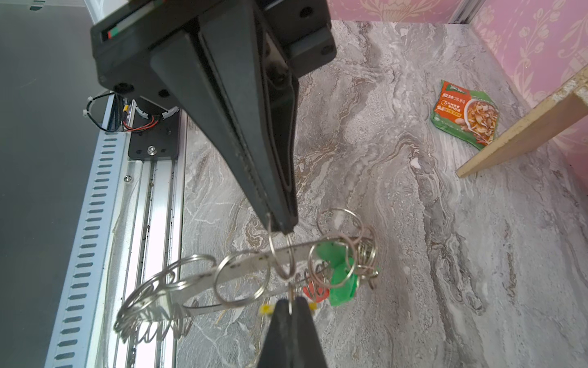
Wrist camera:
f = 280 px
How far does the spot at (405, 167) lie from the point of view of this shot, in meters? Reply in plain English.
The spot at (405, 167) lies at roughly 0.484 m from the camera.

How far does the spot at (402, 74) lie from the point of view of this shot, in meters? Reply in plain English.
The spot at (402, 74) lies at roughly 0.585 m from the camera.

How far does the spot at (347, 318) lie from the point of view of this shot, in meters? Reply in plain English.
The spot at (347, 318) lies at roughly 0.372 m from the camera.

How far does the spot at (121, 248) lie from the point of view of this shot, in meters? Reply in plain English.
The spot at (121, 248) lies at roughly 0.364 m from the camera.

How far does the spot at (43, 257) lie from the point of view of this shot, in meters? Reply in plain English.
The spot at (43, 257) lies at roughly 0.346 m from the camera.

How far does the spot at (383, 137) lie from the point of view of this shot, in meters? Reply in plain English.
The spot at (383, 137) lies at roughly 0.505 m from the camera.

